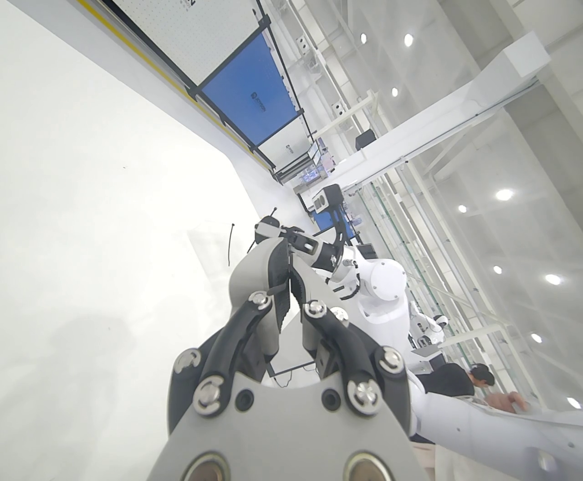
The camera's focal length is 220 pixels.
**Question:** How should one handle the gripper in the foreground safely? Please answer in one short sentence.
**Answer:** Keep fingers clear of its jaws and linkages, and ensure that it is powered off before touching it.

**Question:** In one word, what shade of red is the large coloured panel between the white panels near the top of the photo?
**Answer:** Blue

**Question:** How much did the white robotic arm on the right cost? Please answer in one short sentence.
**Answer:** The price of the robotic arm cannot be determined from the photo.

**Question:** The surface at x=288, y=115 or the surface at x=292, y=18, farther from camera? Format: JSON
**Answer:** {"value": "surface at x=292, y=18"}

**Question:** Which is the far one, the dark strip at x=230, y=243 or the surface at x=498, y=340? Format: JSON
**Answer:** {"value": "surface at x=498, y=340"}

